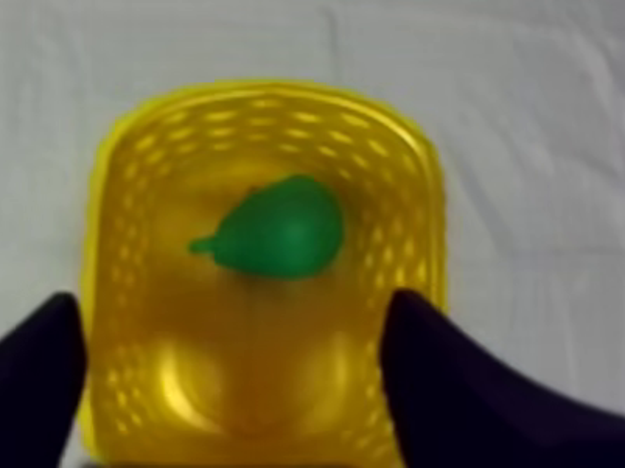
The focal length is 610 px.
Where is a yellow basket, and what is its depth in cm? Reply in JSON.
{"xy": [233, 381], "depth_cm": 36.3}
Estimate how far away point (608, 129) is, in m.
0.419
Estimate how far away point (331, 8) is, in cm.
42.8
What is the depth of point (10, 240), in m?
0.376
